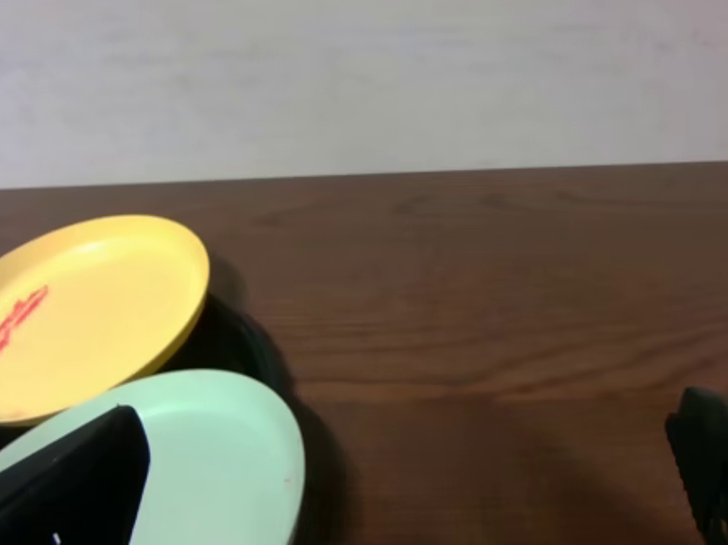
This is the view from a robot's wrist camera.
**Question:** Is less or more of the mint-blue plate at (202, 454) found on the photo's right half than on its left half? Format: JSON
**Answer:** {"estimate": "less"}

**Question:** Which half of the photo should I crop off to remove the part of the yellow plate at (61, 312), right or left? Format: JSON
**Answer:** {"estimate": "left"}

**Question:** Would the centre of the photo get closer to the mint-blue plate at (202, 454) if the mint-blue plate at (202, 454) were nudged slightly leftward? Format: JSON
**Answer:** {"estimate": "no"}

